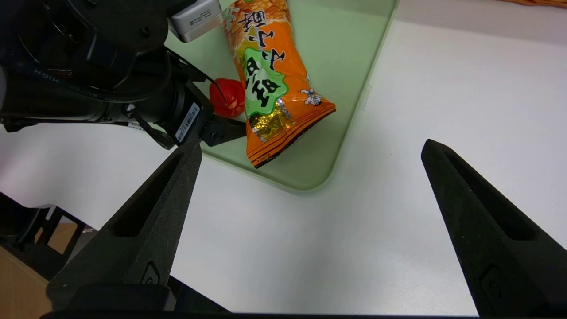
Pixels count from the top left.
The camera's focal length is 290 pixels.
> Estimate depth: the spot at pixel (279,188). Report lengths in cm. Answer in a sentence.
The camera is separated from the spot at pixel (279,188) by 31.7 cm.
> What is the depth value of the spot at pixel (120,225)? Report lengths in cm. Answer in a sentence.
The distance between the lens and the spot at pixel (120,225) is 7.8 cm.
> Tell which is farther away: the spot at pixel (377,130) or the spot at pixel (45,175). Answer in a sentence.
Of the spot at pixel (377,130) and the spot at pixel (45,175), the one farther from the camera is the spot at pixel (45,175).
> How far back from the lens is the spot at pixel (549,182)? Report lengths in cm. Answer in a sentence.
The scene depth at the spot at pixel (549,182) is 25.3 cm.
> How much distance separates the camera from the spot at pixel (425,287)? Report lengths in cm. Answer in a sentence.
The estimated depth of the spot at pixel (425,287) from the camera is 26.0 cm.
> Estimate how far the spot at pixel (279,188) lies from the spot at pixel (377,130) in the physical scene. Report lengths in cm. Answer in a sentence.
A straight line from the spot at pixel (377,130) to the spot at pixel (279,188) would be 12.2 cm long.
